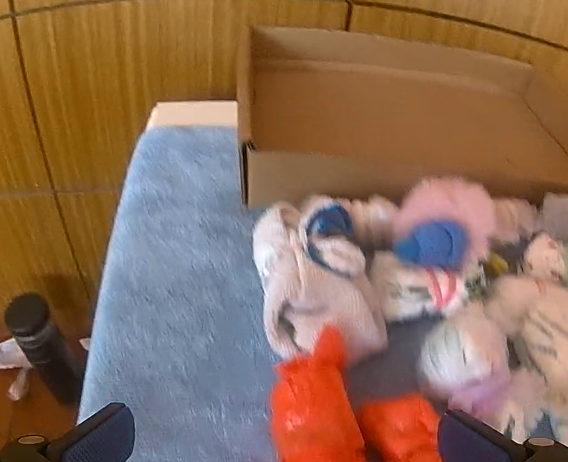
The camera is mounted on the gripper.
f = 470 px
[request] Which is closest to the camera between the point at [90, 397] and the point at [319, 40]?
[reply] the point at [90, 397]
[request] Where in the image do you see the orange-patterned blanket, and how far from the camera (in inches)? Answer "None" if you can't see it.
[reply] None
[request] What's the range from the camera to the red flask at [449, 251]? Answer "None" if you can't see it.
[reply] None
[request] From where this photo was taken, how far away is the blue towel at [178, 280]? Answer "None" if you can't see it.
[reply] around 10.0 inches
